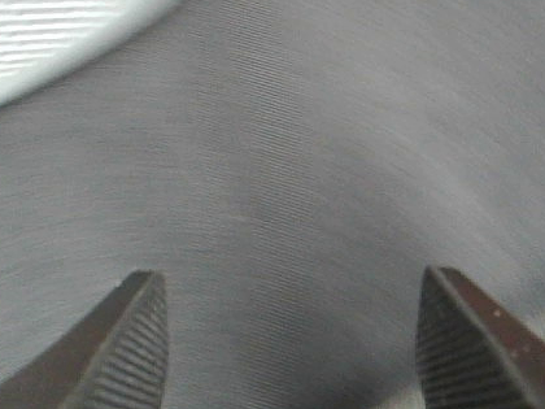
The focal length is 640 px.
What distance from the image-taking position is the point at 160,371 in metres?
0.12

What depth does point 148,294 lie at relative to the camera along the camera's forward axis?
0.11 meters

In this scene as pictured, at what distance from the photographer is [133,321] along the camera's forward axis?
10.0cm

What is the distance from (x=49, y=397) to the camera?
79 millimetres

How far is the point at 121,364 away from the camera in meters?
0.10

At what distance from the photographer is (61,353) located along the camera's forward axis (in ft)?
0.29

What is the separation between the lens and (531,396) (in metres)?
0.08

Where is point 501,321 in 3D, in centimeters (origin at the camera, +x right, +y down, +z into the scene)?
(3.4, 1.7, 9.7)

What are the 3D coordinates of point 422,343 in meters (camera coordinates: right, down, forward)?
(0.028, 0.025, 0.120)

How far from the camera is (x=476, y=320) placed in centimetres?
9.6

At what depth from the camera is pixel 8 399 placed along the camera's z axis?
0.258ft
